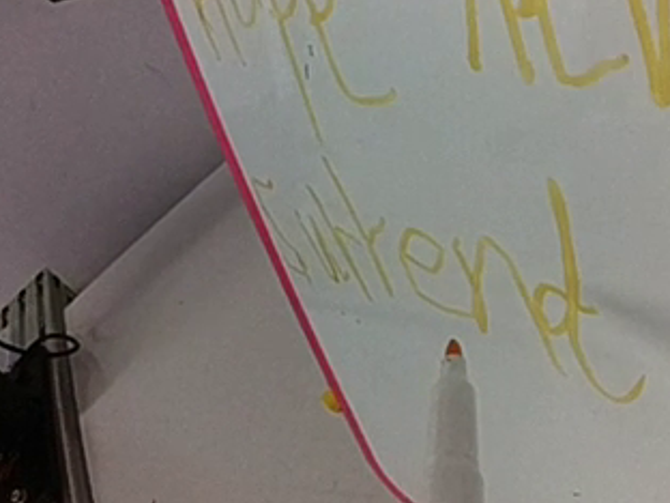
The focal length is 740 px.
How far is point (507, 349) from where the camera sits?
18.6 cm

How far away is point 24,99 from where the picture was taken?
652 millimetres

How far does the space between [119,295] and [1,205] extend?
15.6cm

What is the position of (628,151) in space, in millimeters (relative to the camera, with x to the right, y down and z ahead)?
(50, -17, 120)

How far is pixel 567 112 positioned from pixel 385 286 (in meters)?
0.102

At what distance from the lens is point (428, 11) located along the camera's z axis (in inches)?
5.43

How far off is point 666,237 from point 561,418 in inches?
3.10

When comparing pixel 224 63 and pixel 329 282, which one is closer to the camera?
pixel 224 63

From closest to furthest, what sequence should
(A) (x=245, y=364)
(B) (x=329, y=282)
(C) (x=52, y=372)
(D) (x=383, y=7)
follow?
(D) (x=383, y=7) < (B) (x=329, y=282) < (A) (x=245, y=364) < (C) (x=52, y=372)

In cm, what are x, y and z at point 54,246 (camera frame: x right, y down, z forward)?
(-28.9, -0.4, 72.8)

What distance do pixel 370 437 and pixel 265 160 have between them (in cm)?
13.4

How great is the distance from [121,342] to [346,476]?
0.302 m

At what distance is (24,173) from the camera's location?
682 millimetres

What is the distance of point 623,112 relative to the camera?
116mm

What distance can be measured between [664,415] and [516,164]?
0.222ft

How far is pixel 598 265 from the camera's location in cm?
14.3

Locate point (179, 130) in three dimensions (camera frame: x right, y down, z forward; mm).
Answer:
(-156, -119, 722)

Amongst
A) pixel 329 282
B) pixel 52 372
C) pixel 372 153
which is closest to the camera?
pixel 372 153

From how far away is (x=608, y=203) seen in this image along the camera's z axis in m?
0.131

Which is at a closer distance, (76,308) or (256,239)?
(256,239)

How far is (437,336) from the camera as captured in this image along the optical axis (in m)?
0.211

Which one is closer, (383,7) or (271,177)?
(383,7)

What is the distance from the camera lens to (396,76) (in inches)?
6.17
